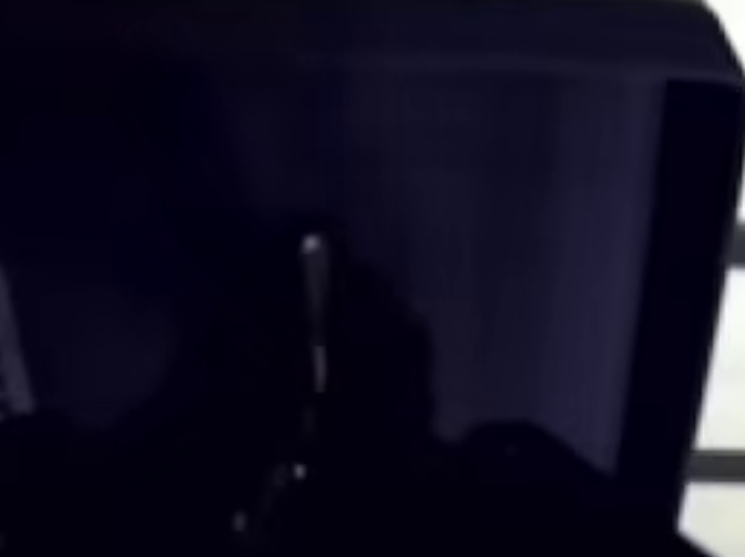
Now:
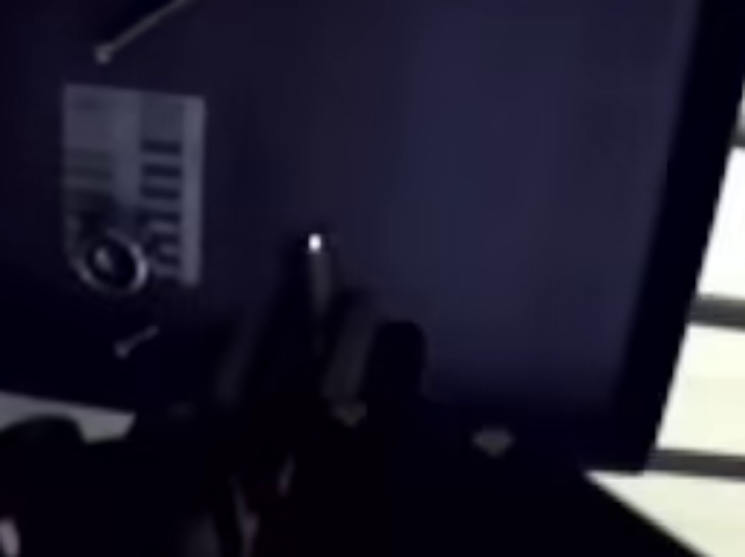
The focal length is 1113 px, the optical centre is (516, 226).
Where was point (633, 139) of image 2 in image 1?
[582, 277]
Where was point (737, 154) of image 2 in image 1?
[735, 275]
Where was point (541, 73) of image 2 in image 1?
[438, 200]
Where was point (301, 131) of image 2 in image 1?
[130, 298]
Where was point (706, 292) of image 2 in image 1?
[706, 448]
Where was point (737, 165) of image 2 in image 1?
[736, 289]
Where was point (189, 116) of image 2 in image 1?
out of view
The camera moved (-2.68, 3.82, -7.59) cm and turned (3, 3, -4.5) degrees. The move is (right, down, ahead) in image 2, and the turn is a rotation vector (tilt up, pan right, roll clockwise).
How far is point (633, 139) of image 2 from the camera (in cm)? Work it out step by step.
In image 1: (582, 277)
Lens distortion: small
With the camera's turn undone = (582, 277) rotated by (-3, -3, 4.5) degrees = (517, 338)
Shift in y = 338 - 139 = 199 px
Pixels from centre = 338 - 226 = 112 px
Depth = (focal length × move down - pixels from centre × move ahead) / shift = (1113 × 3.82 - 112 × (-7.59)) / 199 = (4251.66 - (-850.08)) / 199 = 5101.74 / 199 = 25.6 cm
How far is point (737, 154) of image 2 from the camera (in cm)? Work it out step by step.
In image 1: (735, 275)
Lens distortion: small
With the camera's turn undone = (735, 275) rotated by (-3, -3, 4.5) degrees = (669, 348)
Shift in y = 348 - 154 = 194 px
Pixels from centre = 348 - 226 = 122 px
Depth = (focal length × move down - pixels from centre × move ahead) / shift = (1113 × 3.82 - 122 × (-7.59)) / 194 = (4251.66 - (-925.98)) / 194 = 5177.64 / 194 = 26.7 cm
